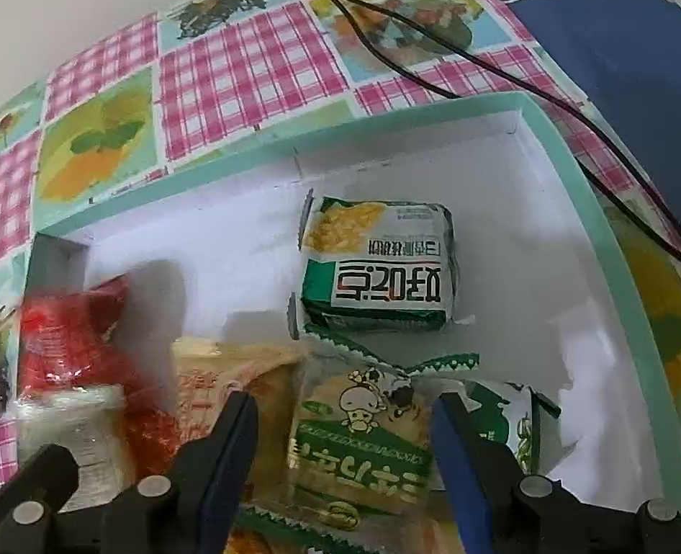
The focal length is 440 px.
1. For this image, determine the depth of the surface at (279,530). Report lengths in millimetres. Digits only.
132
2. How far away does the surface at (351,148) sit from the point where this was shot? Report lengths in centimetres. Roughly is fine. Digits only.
22
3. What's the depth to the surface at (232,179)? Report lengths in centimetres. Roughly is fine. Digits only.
23
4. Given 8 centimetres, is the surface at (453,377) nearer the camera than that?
No
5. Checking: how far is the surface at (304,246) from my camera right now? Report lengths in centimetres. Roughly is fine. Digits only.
18
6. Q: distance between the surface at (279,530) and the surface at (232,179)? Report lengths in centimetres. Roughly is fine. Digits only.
17
